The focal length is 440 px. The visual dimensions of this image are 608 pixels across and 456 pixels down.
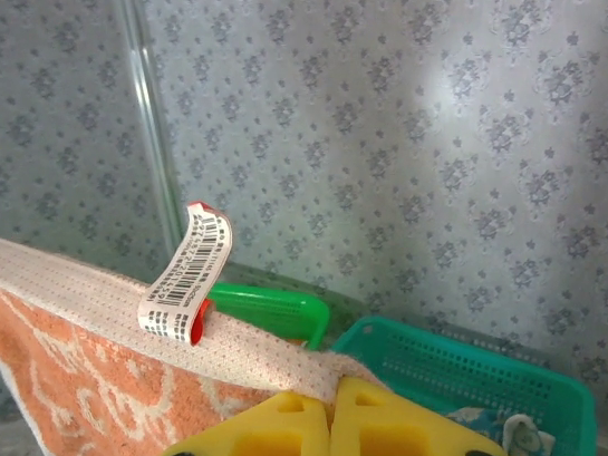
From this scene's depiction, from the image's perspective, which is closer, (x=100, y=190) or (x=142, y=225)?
(x=100, y=190)

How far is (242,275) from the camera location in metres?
0.96

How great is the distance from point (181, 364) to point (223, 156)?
782 millimetres

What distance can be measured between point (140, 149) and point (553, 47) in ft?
2.45

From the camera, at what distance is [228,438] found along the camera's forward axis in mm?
68

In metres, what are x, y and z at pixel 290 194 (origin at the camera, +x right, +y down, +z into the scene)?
(-0.023, -0.060, 0.791)

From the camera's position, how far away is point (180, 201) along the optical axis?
973mm

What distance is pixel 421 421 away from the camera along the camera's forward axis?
7.0 centimetres

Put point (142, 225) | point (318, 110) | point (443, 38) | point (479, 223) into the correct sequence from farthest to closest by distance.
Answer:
point (142, 225)
point (318, 110)
point (479, 223)
point (443, 38)

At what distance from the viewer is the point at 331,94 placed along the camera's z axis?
2.189 ft

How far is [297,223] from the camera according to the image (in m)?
0.81

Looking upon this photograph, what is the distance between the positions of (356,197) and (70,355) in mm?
604

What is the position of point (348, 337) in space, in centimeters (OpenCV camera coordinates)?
(7.1, 17.4, 68.8)

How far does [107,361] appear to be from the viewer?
0.421 ft

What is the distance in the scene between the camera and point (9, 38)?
2.222ft

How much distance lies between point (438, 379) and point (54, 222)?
0.71 m

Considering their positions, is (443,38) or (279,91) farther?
(279,91)

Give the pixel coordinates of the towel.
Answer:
(56, 385)
